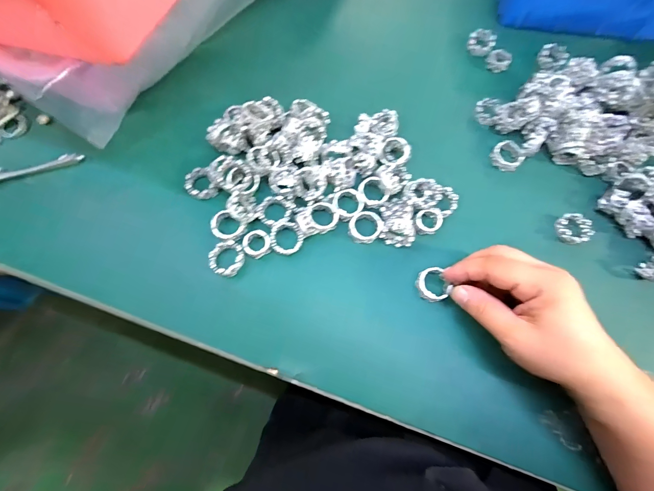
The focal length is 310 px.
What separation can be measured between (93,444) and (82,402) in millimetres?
122

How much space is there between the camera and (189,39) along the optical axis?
0.32 m

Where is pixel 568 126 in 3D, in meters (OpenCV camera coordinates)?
(0.230, -0.112, 0.290)

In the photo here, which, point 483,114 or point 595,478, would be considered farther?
point 483,114

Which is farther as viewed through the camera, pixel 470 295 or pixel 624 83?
pixel 624 83

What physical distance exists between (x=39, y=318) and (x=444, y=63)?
1.12 m

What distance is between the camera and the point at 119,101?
0.29 meters

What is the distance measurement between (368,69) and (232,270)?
0.977 feet

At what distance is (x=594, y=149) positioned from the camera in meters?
0.30

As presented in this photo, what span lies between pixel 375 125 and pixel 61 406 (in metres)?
1.06

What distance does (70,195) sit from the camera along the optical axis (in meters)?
0.31

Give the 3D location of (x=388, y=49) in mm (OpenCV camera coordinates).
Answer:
(78, -244, 389)

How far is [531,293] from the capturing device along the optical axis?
0.21 m

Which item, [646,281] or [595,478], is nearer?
[595,478]

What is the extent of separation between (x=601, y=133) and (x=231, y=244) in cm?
36.0

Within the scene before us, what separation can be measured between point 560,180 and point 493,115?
94 mm

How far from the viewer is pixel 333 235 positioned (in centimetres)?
28.8

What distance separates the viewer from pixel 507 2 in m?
0.36

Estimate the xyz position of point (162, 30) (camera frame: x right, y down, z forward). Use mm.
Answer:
(-150, -197, 292)

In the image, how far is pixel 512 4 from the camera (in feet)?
1.17

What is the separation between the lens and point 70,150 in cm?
30.8
